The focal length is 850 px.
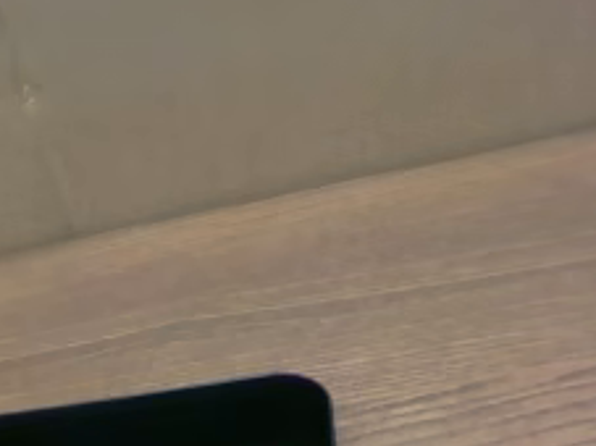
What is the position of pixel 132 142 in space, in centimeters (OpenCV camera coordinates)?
(-12.0, -5.8, 60.7)

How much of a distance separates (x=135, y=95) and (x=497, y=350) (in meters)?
0.306

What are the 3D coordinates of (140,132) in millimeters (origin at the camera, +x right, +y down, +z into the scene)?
(-114, -65, 604)

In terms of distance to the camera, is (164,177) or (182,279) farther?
(164,177)

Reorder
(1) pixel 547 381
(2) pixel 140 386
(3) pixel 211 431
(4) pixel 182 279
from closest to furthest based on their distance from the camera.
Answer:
(3) pixel 211 431, (1) pixel 547 381, (2) pixel 140 386, (4) pixel 182 279

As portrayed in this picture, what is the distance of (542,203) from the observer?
543 mm

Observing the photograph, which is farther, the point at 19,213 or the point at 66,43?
the point at 19,213

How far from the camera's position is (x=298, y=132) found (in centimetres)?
61.3

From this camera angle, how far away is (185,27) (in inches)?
22.46

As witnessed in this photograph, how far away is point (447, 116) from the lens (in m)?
0.616

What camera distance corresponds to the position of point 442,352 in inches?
16.84

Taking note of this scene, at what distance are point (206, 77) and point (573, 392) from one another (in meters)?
0.321

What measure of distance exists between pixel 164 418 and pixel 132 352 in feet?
0.382

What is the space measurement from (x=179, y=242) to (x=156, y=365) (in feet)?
0.481

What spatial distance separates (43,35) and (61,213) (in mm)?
138

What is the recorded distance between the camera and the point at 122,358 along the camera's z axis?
0.473 m

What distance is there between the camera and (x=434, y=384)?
15.97 inches

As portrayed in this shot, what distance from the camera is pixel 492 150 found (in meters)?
0.624

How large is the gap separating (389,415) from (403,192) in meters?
0.229

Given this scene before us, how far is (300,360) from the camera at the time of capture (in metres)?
0.441

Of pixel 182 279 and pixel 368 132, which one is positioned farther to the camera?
pixel 368 132

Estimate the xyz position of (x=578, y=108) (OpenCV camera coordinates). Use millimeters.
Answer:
(186, -77, 620)

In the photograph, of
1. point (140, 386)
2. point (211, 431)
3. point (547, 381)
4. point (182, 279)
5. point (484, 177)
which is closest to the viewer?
point (211, 431)
